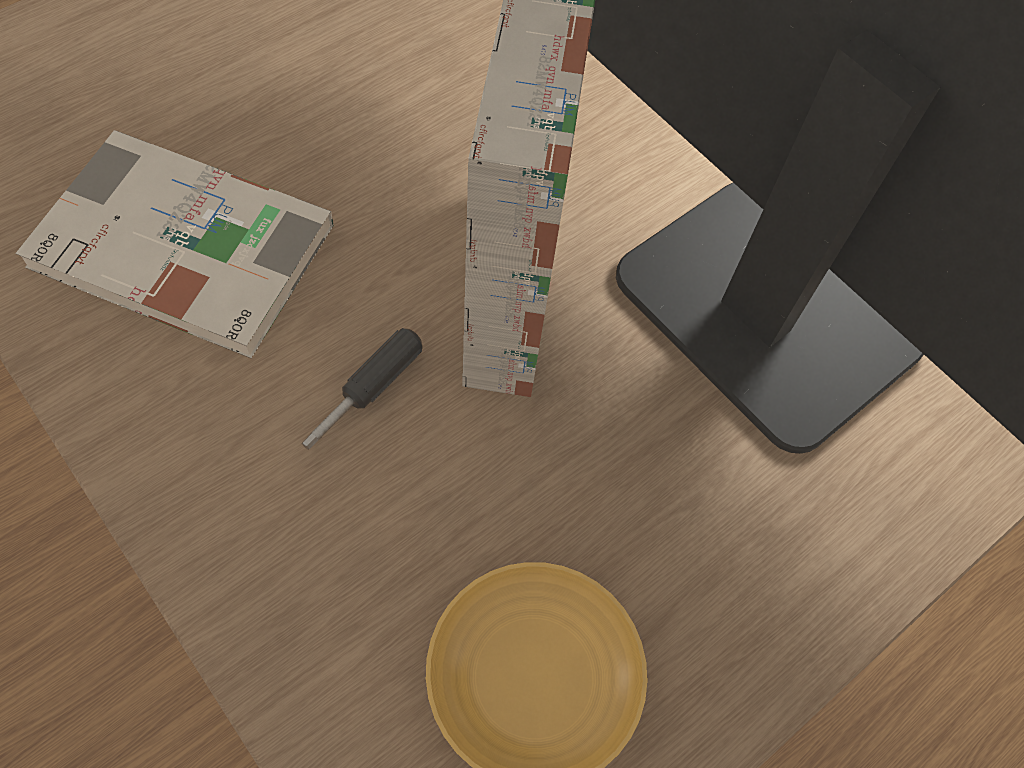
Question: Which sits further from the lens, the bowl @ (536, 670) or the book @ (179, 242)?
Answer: The book.

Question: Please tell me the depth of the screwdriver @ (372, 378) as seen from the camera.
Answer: 72.9 cm.

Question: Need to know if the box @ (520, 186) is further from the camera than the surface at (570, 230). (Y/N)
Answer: N.

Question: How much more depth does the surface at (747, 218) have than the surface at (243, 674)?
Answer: 18.6 cm.

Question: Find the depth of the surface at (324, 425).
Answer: 71.7 cm.

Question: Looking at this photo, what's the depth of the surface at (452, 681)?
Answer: 64.3 cm.

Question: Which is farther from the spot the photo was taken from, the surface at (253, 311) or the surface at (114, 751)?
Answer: The surface at (114, 751).

